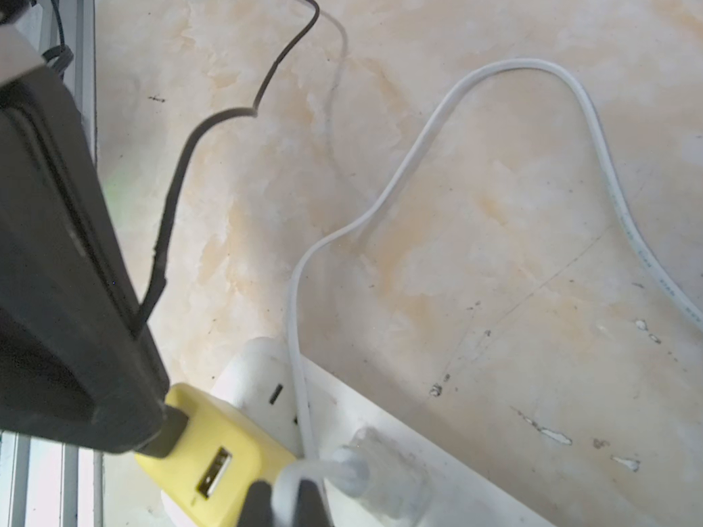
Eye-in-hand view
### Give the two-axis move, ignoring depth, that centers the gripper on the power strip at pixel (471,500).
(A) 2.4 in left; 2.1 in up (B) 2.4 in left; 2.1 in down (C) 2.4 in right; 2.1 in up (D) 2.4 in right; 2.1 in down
(D) 2.4 in right; 2.1 in down

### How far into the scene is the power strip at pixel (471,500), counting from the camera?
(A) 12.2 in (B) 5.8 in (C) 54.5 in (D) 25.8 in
(B) 5.8 in

